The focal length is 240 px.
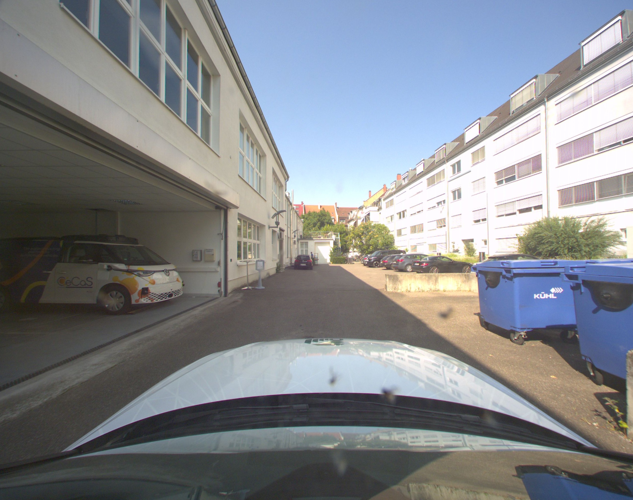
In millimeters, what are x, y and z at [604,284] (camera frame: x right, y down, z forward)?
(2873, 362, 2405)

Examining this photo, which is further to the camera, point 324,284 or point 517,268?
point 324,284

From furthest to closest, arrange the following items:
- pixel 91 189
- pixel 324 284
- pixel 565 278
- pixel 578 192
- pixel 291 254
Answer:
1. pixel 291 254
2. pixel 578 192
3. pixel 324 284
4. pixel 91 189
5. pixel 565 278

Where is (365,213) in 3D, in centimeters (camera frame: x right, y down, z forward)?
(1049, -830, 5612)

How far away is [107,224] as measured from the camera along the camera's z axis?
8.50m

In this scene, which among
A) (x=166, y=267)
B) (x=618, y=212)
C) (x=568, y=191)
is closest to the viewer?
(x=166, y=267)

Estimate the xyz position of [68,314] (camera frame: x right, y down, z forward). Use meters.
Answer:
(-6.05, 1.55, 5.68)

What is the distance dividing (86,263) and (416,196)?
125ft

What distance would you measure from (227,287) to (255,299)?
177cm

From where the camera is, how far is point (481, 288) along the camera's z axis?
174 inches

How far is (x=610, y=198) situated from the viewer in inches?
555

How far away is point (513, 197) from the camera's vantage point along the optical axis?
66.3 ft

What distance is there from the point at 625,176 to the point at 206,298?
2267cm

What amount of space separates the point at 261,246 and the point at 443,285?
10.0m

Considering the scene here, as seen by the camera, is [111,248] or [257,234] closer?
[111,248]

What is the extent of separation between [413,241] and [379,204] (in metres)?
19.0

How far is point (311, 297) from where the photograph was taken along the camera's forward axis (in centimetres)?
792

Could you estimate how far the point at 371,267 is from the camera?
87.2ft

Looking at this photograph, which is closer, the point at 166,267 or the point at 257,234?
the point at 166,267

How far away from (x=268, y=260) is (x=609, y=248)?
1830cm

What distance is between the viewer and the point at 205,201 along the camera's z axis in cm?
779

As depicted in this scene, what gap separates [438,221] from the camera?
3114cm

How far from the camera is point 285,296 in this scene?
803cm
